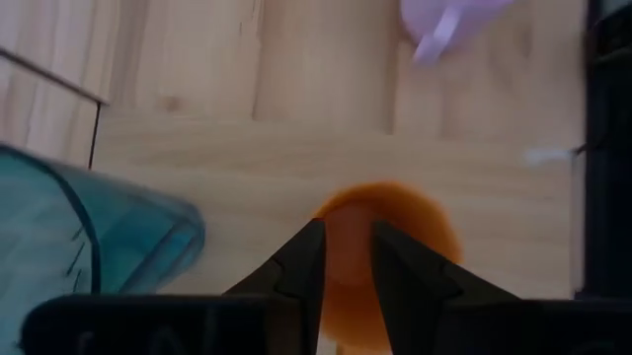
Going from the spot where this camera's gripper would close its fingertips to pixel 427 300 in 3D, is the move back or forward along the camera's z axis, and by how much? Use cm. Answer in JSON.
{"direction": "back", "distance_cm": 4.7}

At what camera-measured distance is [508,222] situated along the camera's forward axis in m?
0.267

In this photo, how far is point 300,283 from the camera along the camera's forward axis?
0.210ft

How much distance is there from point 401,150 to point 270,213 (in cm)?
12.0

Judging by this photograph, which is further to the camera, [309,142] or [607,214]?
[607,214]

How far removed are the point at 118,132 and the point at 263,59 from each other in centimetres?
14.4

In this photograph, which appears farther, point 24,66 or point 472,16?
point 24,66

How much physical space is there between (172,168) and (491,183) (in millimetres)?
264

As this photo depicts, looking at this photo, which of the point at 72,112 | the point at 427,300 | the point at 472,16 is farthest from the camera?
the point at 72,112

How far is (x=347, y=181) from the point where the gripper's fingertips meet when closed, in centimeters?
15.5

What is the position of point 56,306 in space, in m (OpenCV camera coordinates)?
(-0.028, 0.014, 0.034)

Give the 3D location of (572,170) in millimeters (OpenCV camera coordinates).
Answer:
(218, -9, 272)

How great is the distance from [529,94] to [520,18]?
82mm

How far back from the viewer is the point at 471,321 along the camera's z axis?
0.048 m

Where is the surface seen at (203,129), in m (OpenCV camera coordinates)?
(-0.093, -0.041, 0.259)

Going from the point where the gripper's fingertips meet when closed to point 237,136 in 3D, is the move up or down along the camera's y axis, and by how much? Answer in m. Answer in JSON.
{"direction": "up", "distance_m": 0.055}

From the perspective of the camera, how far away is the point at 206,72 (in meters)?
0.307

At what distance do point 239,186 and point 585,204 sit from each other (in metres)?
0.337

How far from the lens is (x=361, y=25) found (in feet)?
1.050

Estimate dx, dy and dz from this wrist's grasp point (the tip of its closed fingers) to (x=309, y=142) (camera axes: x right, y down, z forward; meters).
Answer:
(-0.017, -0.050, 0.154)

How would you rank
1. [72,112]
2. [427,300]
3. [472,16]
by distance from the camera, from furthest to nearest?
[72,112]
[472,16]
[427,300]

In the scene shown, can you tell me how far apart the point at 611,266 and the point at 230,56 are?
0.429 meters

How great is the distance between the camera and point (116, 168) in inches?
9.97

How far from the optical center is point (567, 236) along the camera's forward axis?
267 mm

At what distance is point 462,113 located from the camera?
1.043 ft

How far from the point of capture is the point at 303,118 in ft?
1.013

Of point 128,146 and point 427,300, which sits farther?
point 128,146
